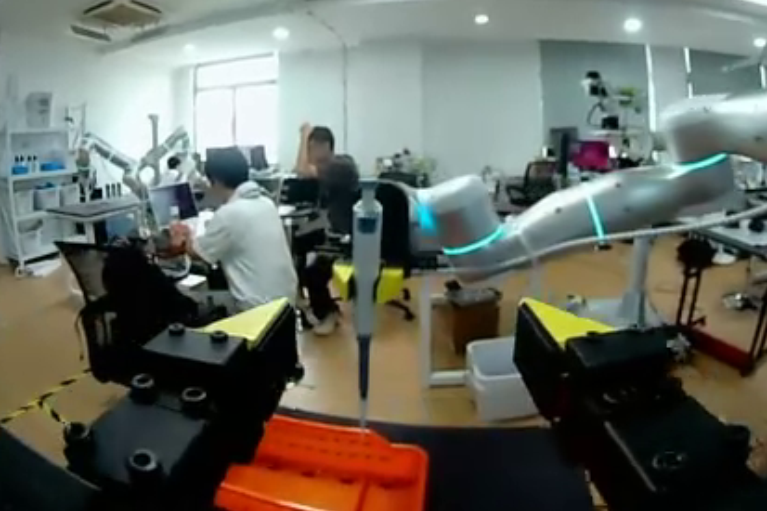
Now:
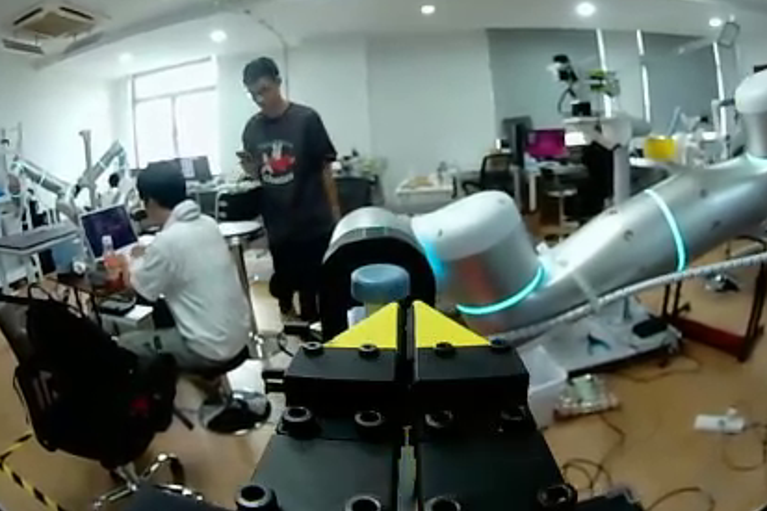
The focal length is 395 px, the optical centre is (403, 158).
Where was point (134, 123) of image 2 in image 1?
[195, 110]
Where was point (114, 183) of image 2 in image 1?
[172, 165]
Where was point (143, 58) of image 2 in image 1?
[207, 50]
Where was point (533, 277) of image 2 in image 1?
[492, 233]
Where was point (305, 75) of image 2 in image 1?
[363, 74]
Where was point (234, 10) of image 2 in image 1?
[297, 11]
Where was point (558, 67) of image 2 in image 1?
[589, 83]
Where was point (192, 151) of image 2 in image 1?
[249, 140]
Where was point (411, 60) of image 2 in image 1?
[465, 66]
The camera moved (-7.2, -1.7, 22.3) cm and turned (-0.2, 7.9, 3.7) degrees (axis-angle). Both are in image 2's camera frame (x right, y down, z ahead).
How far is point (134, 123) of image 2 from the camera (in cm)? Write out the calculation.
Match in image 1: (195, 110)
Lens distortion: too large to triangulate
Estimated depth: about 487.4 cm
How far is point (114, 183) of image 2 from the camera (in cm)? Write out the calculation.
Match in image 1: (172, 165)
Lens distortion: too large to triangulate
Estimated depth: about 379.5 cm
